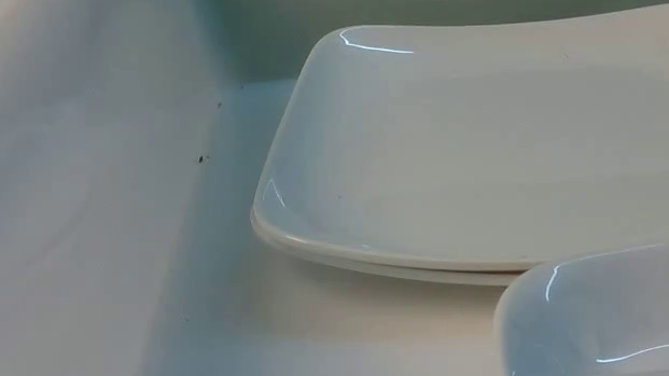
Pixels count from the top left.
**Question:** Is the gap between the camera and pixel column 538, row 235 smaller than 32 cm?
**Answer:** No.

**Question:** Find the depth of pixel column 337, row 239. (Unit: cm) No need to be exact. Digits only.
**Answer:** 42

**Question:** Compute the depth of pixel column 366, row 103 in camera coordinates. (Unit: cm) No need to be exact. Digits only.
**Answer:** 53

**Question:** Checking: how far is pixel column 374, row 133 from my camera right now in cm? No need to be exact. Digits only.
**Answer:** 51

